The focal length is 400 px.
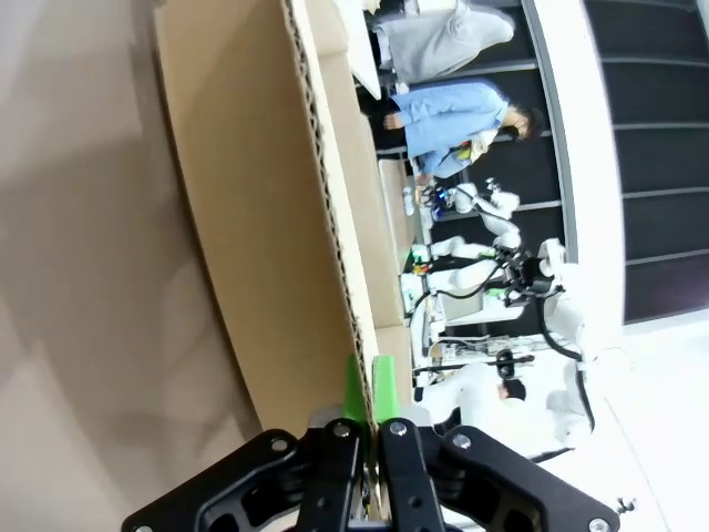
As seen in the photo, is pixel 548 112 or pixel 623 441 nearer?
pixel 623 441

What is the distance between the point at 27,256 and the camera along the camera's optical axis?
0.139 metres

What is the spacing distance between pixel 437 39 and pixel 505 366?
6.990ft

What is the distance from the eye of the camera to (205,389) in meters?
0.261

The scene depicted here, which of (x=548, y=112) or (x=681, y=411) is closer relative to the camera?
(x=681, y=411)

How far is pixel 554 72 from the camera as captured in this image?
390.7 centimetres

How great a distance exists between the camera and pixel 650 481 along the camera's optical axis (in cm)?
239.8

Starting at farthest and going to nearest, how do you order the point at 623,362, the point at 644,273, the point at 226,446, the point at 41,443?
1. the point at 644,273
2. the point at 623,362
3. the point at 226,446
4. the point at 41,443

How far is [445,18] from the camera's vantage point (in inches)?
89.79

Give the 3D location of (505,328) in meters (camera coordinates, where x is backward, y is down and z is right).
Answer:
(-5.056, 0.751, 2.016)

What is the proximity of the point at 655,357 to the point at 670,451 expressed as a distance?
5.564 ft

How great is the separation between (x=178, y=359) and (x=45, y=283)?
0.355 feet

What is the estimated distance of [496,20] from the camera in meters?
2.233

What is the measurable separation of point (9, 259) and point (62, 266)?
0.106 feet

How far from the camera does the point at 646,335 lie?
4.436 meters

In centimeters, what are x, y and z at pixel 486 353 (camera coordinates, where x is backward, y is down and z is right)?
(-513.1, 108.7, 178.4)

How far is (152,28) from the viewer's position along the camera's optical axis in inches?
9.03

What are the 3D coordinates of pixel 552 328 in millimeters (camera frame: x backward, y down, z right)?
(-886, 137, 479)

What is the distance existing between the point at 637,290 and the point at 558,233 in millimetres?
1441

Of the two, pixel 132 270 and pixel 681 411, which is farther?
pixel 681 411

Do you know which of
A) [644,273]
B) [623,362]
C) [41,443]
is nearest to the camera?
[41,443]

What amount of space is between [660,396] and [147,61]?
4.894 metres

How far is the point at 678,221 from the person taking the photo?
158.33 inches
